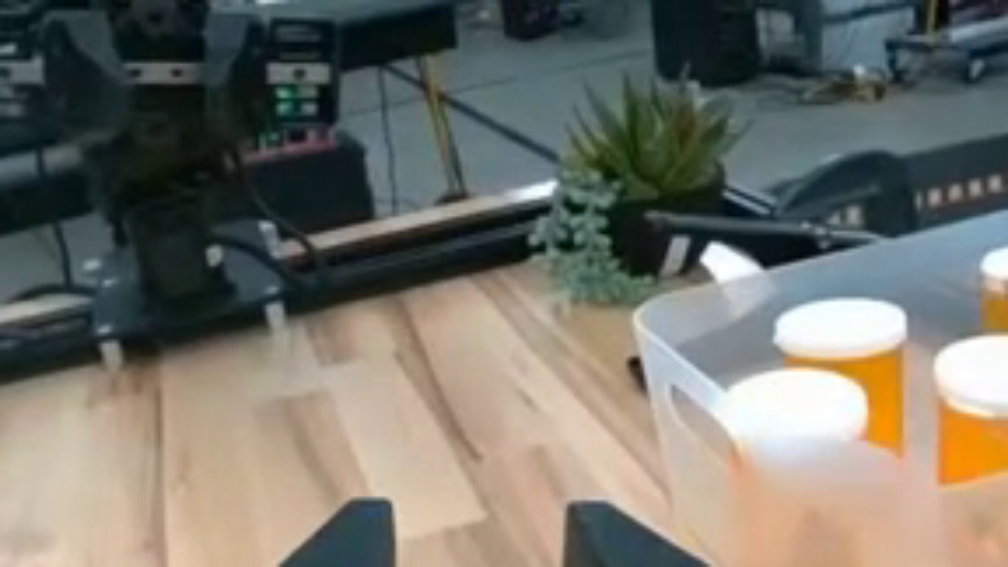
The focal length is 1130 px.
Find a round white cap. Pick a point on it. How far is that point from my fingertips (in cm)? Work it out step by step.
Where the fingertips would meet: pixel (500, 544), depth ≈ 10.9 cm
Round white cap: pixel (831, 327), depth ≈ 41.6 cm
Ahead = object depth − fingertip depth = 41.6 − 10.9 = 30.7 cm
Right of the fingertips ≈ 15.2 cm
Down from the fingertips ≈ -2.8 cm
Straight-line distance = √(ahead² + right² + down²) = √(30.7² + 15.2² + (-2.8)²) = 34.4 cm
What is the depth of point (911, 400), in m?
0.44
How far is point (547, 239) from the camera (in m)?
0.70
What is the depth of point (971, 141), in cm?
362.1
